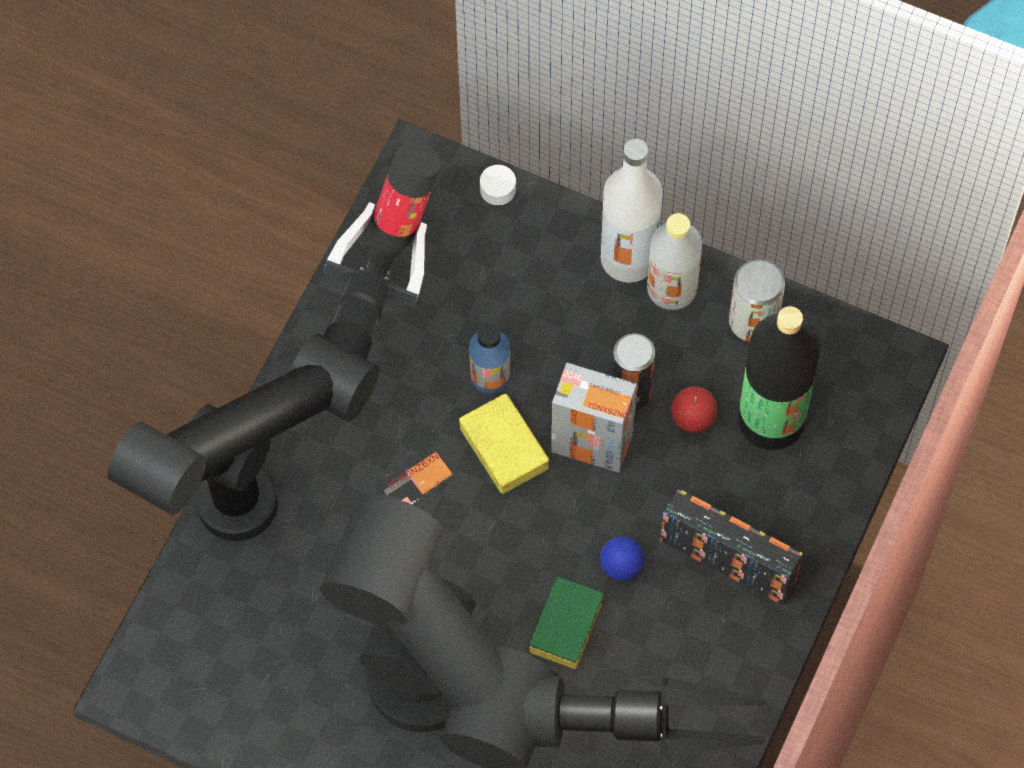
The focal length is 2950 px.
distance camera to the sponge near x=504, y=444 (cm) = 382
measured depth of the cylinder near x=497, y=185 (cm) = 399
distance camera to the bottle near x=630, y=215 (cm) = 379
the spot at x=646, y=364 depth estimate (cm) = 377
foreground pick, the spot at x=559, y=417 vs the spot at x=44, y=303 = spot at x=559, y=417
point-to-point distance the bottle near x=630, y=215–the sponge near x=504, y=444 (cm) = 34
